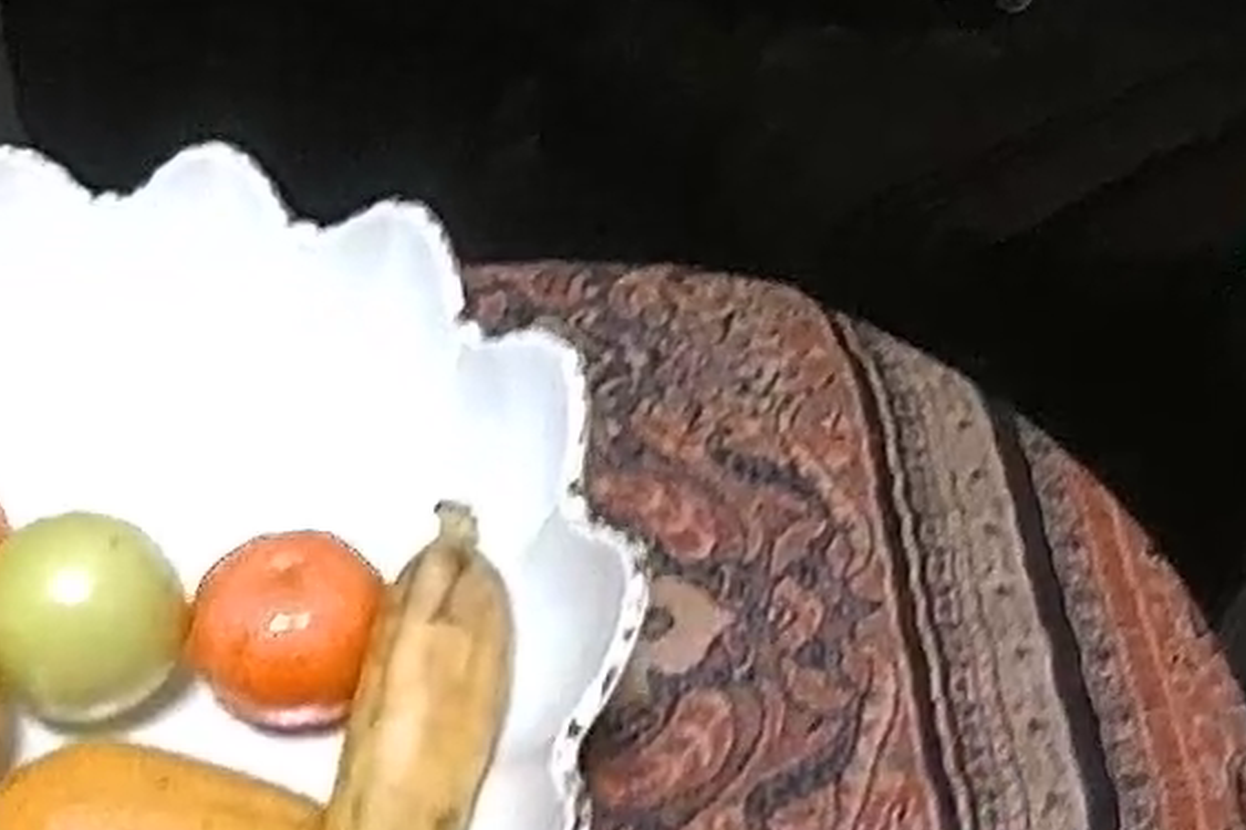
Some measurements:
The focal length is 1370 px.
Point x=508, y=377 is 6.1 cm above the table.
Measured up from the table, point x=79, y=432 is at 1.5 cm.
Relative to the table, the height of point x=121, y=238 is 5.3 cm.
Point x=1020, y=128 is 6.1 cm above the table.
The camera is 27.0 cm above the table.
